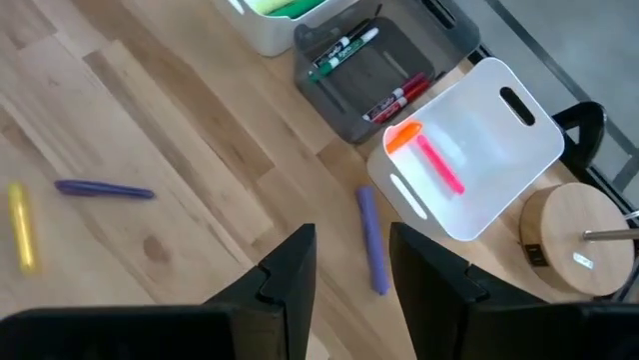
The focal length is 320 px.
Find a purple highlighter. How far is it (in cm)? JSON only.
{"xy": [364, 193], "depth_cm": 37.6}
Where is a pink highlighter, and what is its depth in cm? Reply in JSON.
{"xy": [440, 165], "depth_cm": 40.5}
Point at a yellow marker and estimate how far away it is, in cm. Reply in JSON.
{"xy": [18, 199], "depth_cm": 30.5}
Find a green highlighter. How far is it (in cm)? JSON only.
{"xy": [351, 49], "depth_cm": 41.8}
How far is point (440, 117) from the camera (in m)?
0.427
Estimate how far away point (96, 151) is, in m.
0.337
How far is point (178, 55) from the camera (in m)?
0.381
